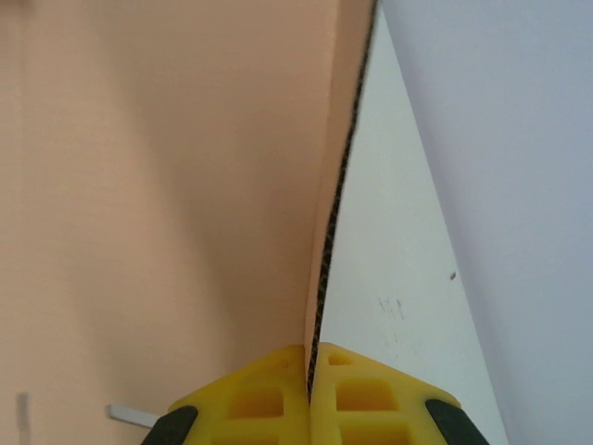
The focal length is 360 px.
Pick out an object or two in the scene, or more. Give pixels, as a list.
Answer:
- panel (186, 185)

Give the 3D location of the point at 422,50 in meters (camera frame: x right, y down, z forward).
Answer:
(0.128, -0.176, 0.370)

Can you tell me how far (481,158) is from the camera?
0.36m

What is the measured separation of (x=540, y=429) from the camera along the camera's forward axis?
1.398 ft

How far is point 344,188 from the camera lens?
1.059 feet

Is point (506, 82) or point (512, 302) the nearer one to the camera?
point (506, 82)

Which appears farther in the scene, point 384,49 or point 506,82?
point 384,49

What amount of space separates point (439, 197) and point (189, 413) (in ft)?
1.31

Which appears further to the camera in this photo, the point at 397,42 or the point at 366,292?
the point at 397,42

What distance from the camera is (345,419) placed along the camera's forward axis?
59 millimetres

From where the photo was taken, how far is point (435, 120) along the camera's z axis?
384 mm

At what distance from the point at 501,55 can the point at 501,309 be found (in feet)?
0.87

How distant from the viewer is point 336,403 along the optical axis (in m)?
0.07

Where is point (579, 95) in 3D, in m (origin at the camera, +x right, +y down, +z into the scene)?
(0.230, -0.103, 0.293)

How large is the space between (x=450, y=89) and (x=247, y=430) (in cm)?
38.4

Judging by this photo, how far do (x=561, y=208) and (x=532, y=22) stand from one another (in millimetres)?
163

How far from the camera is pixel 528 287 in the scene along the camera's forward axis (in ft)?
1.23

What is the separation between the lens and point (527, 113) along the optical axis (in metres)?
0.32
